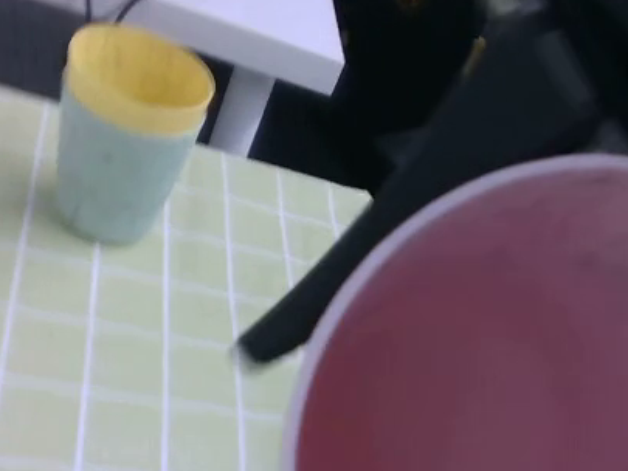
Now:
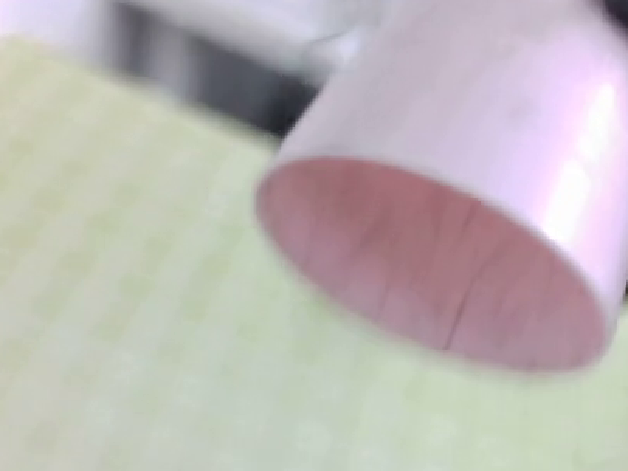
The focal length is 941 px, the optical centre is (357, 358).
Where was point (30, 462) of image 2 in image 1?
out of view
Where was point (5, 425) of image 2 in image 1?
out of view
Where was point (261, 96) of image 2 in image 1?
out of view
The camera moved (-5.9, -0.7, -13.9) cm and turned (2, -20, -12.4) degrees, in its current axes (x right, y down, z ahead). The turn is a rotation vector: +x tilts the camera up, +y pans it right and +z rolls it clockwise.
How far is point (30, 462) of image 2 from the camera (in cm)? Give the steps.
In image 1: out of view, so can't triangulate
Estimated depth ≈ 43.5 cm
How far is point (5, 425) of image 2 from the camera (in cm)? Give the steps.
In image 1: out of view, so can't triangulate
Estimated depth ≈ 44.6 cm
